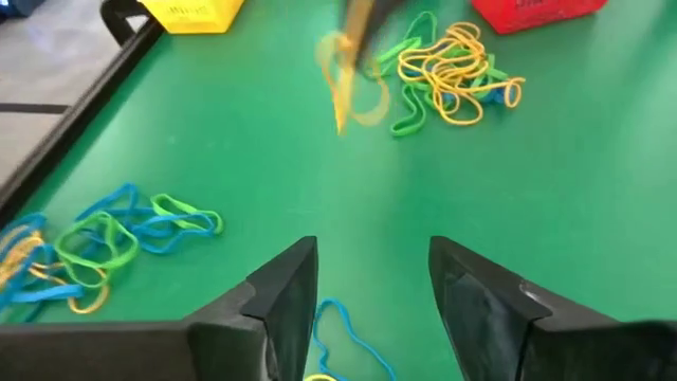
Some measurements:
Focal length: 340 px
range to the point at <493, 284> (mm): 72
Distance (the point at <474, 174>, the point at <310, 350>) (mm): 194
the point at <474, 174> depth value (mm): 295
